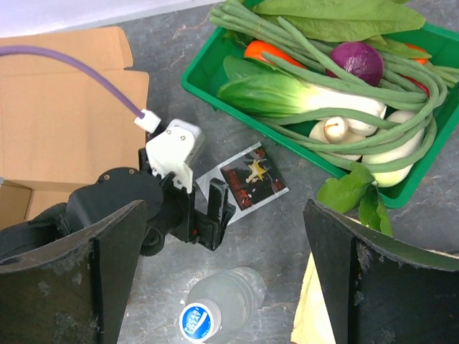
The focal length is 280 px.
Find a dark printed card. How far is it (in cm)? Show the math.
Position in the image: (254, 179)
Edge pixels: (241, 156), (265, 200)
Span in pixels = √((265 − 241)² + (200 − 156)²) = 50 px
Real span ≈ 8.1 cm
Distance = focal length × real span / span in pixels = 280 × 8.1 / 50 = 45.4 cm
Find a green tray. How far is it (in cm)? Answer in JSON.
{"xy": [204, 75], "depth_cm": 48.3}
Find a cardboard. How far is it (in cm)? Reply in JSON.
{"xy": [67, 132], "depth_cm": 46.5}
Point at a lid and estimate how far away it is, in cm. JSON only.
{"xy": [199, 322], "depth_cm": 22.3}
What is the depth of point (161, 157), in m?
0.30
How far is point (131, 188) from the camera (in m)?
0.23
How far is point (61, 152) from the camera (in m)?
0.47
